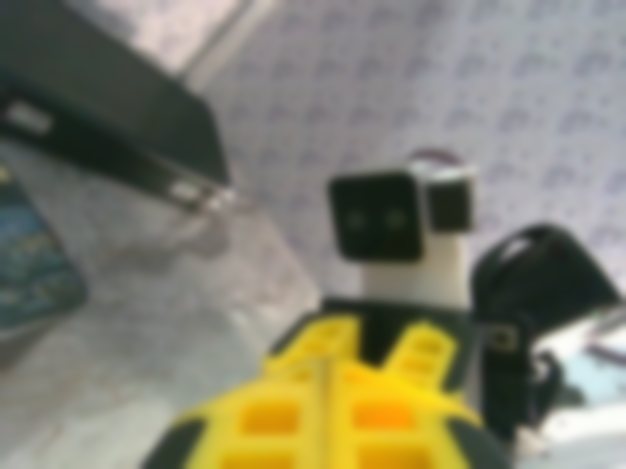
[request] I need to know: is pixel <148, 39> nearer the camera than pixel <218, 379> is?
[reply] No.
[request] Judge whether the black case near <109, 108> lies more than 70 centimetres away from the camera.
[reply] No.
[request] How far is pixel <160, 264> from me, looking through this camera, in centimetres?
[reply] About 42.3 centimetres.
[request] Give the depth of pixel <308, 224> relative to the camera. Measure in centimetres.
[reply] About 77.2 centimetres.
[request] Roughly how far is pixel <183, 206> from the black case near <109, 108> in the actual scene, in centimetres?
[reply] About 14.7 centimetres.
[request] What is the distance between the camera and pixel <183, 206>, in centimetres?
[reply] About 50.4 centimetres.
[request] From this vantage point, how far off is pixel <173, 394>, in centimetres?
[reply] About 34.3 centimetres.
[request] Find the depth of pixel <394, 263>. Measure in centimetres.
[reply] About 17.5 centimetres.
